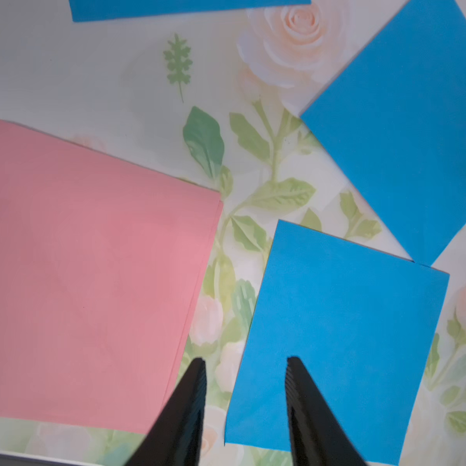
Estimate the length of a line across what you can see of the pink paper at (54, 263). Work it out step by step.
Real size ≈ 19.4 cm
Edge pixels: (13, 417), (85, 148)
Apparent size = sqrt((85 - 13)^2 + (417 - 148)^2) = 278 px
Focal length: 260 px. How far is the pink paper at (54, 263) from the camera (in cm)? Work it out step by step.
Depth = focal length * real size / apparent size = 260 * 19.4 / 278 = 18.1 cm
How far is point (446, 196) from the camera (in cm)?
25.0
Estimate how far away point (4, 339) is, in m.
0.188
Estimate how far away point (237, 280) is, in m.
0.219
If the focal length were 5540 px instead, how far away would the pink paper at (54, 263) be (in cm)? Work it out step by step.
Depth = focal length * real size / apparent size = 5540 * 19.4 / 278 = 386.6 cm
